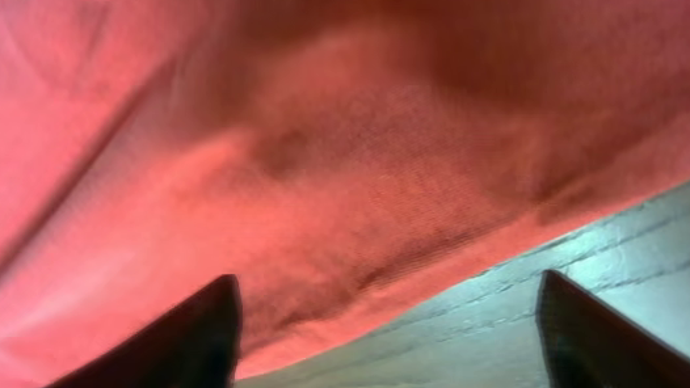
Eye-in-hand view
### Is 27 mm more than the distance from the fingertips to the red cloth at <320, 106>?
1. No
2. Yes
1

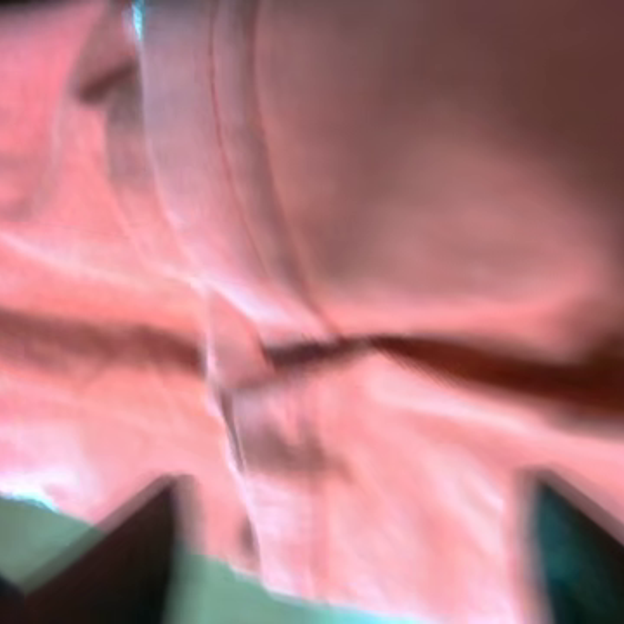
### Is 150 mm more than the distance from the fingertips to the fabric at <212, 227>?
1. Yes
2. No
1

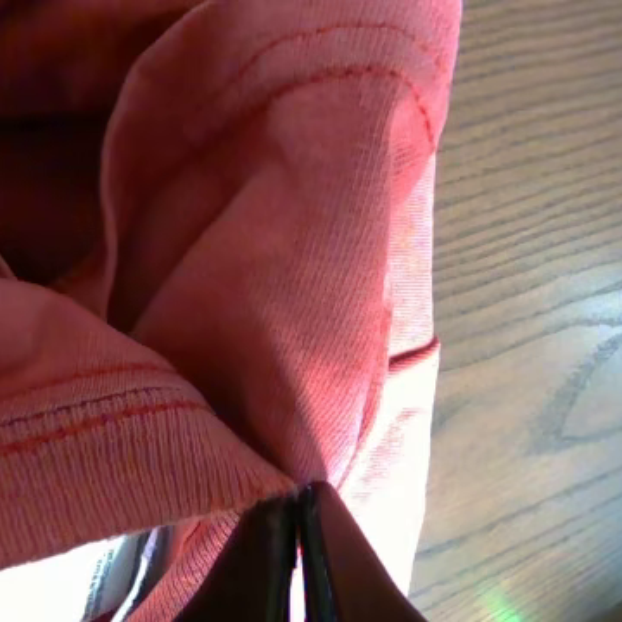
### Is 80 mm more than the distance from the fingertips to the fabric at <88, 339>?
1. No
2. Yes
2

